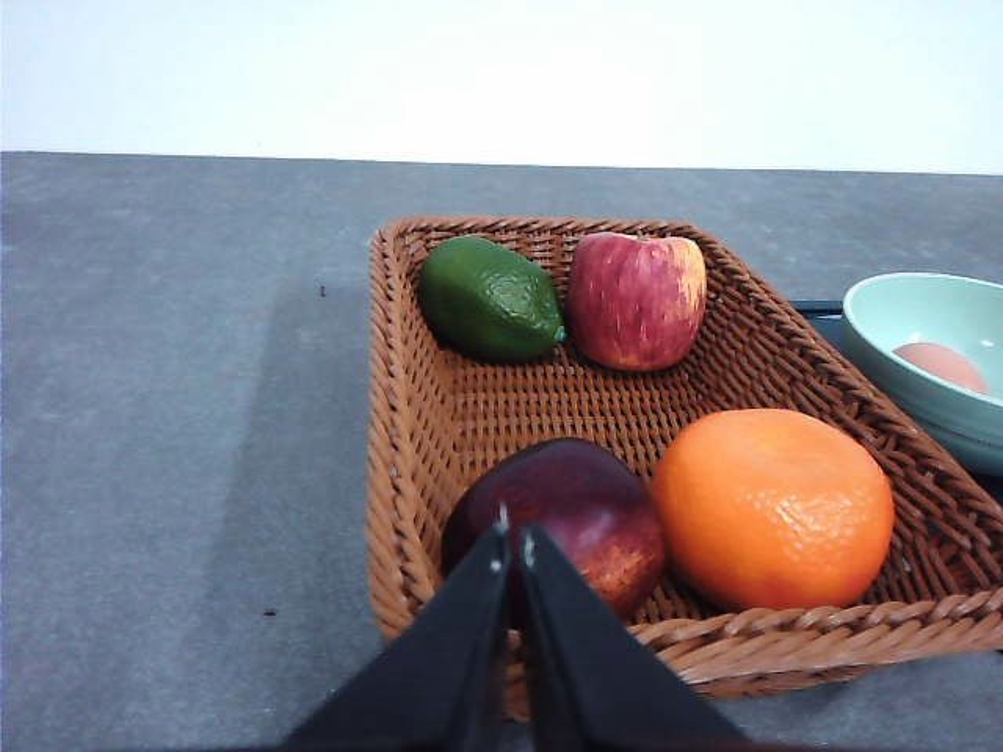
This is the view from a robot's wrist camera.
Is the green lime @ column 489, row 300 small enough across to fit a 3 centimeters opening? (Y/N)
N.
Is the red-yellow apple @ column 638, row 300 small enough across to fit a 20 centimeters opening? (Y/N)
Y.
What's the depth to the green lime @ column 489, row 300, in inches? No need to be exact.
14 inches.
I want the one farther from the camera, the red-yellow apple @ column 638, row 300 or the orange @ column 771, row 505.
The red-yellow apple.
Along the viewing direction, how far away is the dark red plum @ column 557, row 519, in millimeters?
203 millimeters.
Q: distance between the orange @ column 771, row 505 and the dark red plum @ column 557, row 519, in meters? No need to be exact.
0.07 meters.
